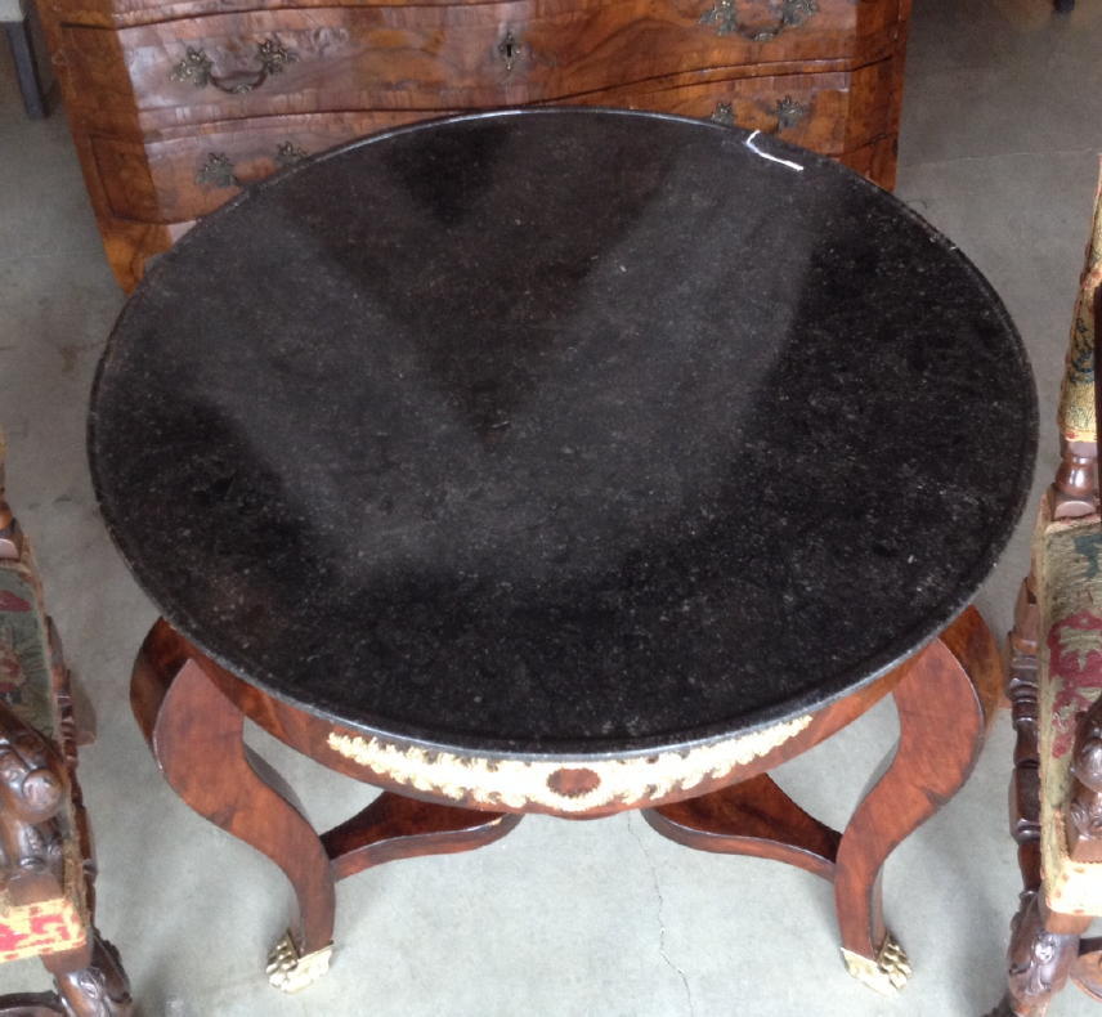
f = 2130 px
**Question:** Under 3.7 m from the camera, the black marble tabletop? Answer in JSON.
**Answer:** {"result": true}

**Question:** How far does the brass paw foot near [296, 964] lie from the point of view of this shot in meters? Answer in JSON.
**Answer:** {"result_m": 2.46}

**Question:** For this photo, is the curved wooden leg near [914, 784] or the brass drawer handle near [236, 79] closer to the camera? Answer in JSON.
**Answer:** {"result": "curved wooden leg"}

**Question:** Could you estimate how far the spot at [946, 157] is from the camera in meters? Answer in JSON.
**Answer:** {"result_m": 3.65}

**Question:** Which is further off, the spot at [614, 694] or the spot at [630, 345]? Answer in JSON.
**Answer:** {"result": "spot at [630, 345]"}

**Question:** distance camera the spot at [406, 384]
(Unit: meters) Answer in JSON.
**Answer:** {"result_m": 2.14}

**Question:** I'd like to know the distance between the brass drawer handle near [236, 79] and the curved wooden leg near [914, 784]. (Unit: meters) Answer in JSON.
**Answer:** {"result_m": 1.45}

